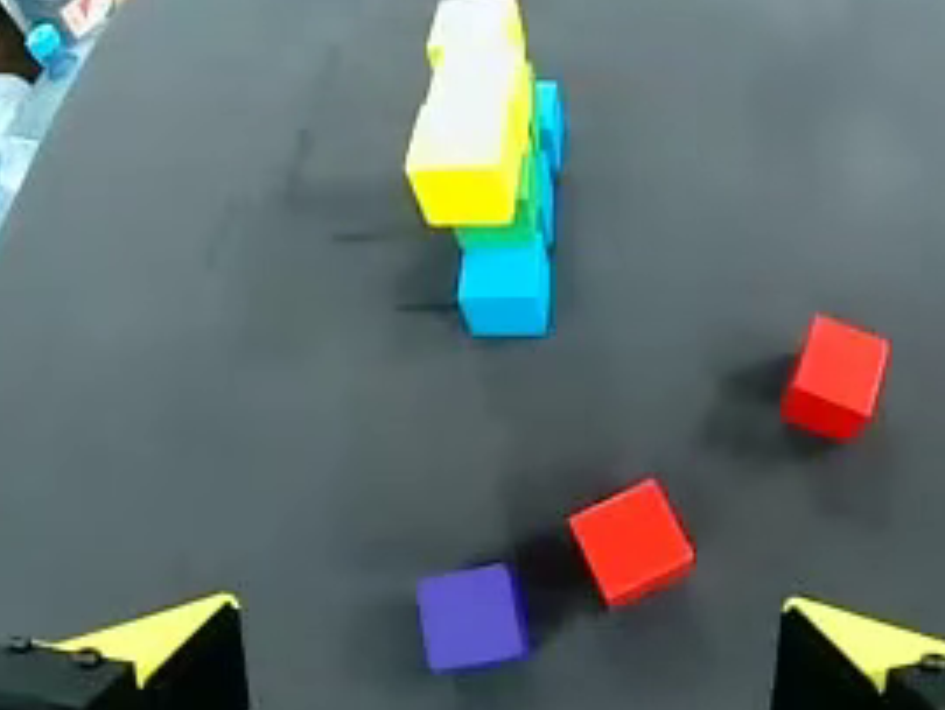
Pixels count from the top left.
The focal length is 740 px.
Operator: Looking through the camera, which side of the blue cube at (498, 274) does the red cube at (841, 361) not sit on, right or left?
Robot: left
Operator: When the wrist drifts left in the image from above the red cube at (841, 361), is it going toward or away from the blue cube at (498, 274)?
Robot: toward
